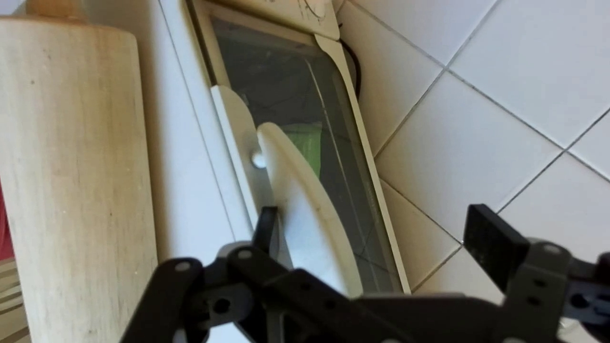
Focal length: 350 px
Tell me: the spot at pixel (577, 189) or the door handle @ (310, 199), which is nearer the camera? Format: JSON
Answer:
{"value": "door handle @ (310, 199)"}
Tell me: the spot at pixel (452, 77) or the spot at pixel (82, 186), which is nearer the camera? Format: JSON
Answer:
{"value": "spot at pixel (82, 186)"}
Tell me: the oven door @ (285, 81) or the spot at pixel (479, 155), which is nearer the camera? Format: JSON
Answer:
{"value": "oven door @ (285, 81)"}
